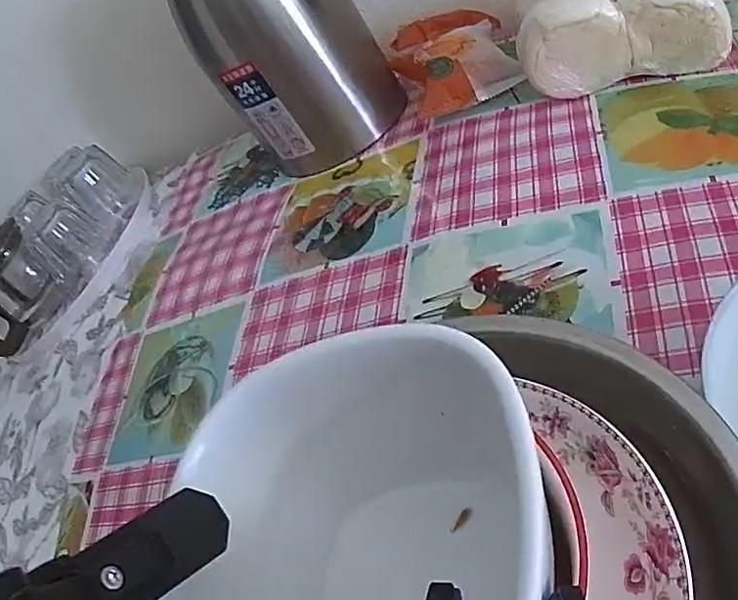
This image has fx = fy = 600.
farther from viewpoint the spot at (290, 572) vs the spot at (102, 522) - the spot at (102, 522)
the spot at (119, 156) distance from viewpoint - 72.6 centimeters
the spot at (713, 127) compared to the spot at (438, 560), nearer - the spot at (438, 560)
